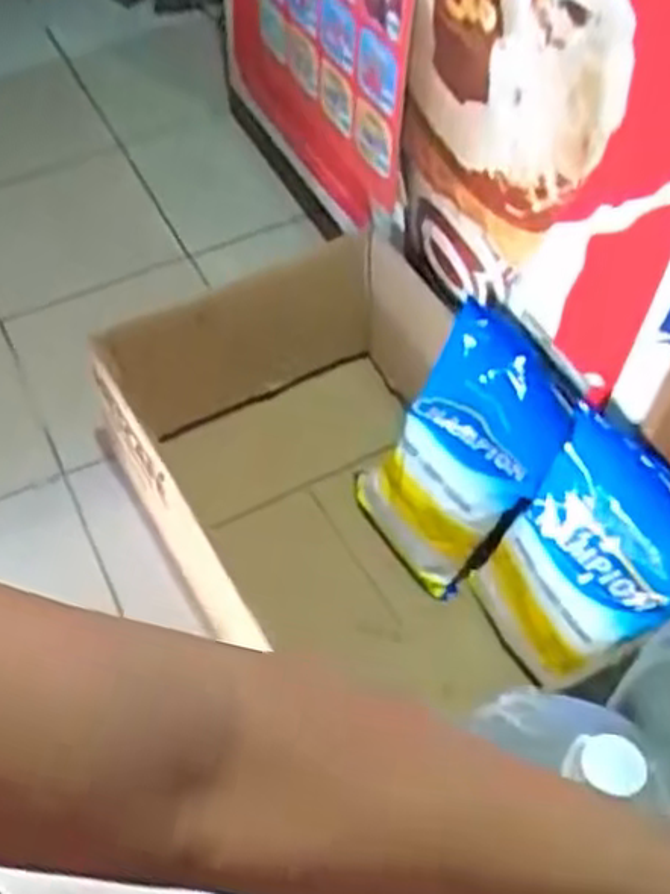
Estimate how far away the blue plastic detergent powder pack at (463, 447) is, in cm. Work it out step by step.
Endpoints: (533, 337), (398, 559)
True size ≈ 28.9 cm
Apparent size = √((533 − 398)² + (559 − 337)²) = 260 px
Focal length ≈ 960 px
Distance from the camera = focal length × true size ÷ apparent size = 960 × 28.9 ÷ 260 = 106.7 cm
